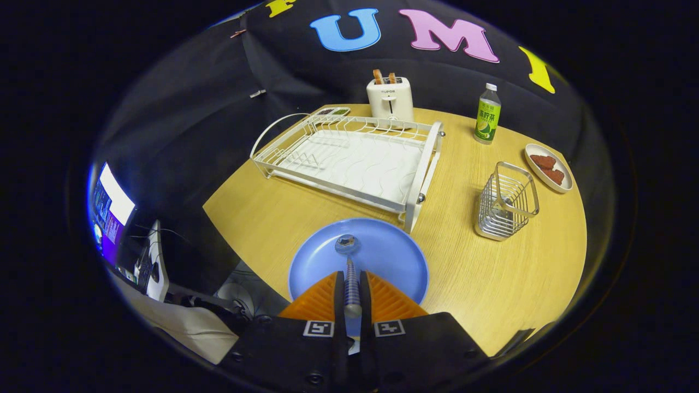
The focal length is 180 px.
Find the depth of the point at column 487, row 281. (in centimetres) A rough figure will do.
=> 17 cm
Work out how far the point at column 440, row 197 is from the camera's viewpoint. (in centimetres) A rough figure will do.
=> 30 cm
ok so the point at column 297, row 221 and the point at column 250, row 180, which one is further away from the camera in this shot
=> the point at column 250, row 180
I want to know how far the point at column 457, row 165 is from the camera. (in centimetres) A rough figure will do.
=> 34 cm
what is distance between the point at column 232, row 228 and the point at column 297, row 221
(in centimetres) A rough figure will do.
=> 19 cm
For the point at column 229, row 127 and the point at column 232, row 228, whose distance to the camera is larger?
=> the point at column 229, row 127
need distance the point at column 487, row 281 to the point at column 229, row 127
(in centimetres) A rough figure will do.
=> 115 cm
